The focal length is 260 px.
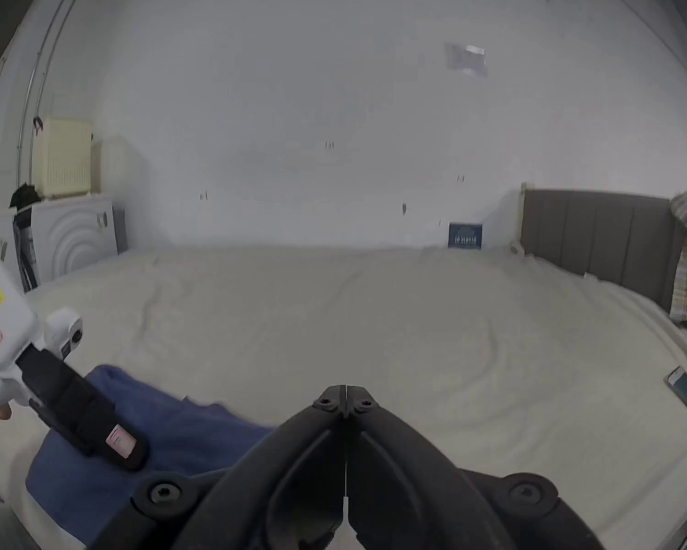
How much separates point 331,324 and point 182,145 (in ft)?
4.20

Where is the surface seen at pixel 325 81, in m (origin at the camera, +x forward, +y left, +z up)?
(0.975, 0.082, 0.881)

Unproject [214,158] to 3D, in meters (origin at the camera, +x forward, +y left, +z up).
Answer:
(1.097, 0.632, 0.572)

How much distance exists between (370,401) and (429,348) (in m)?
0.30

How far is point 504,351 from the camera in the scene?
13.20 inches

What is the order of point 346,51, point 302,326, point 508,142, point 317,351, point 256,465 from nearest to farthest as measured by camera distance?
point 256,465, point 317,351, point 302,326, point 346,51, point 508,142

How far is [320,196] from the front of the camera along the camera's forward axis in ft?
3.71

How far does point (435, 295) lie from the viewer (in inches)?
21.74

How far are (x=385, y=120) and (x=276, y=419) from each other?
1173 mm

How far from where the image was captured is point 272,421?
238 millimetres

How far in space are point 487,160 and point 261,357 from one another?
124.9 cm

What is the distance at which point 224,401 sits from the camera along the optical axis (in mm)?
255

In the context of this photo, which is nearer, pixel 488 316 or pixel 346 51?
pixel 488 316

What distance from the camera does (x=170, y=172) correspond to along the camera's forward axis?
1.12 metres

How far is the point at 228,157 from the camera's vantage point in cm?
109.5

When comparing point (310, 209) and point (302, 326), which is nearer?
point (302, 326)

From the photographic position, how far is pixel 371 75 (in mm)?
956

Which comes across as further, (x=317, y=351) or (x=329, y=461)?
(x=317, y=351)

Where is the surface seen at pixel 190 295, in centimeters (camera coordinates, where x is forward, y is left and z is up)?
(53.1, 35.1, -4.6)

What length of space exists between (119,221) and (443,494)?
6.139 ft

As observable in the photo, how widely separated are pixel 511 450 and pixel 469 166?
118.4 cm

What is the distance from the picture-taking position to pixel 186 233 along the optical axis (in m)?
1.21

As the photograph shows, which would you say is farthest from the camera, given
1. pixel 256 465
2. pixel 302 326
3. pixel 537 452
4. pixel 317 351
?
pixel 302 326
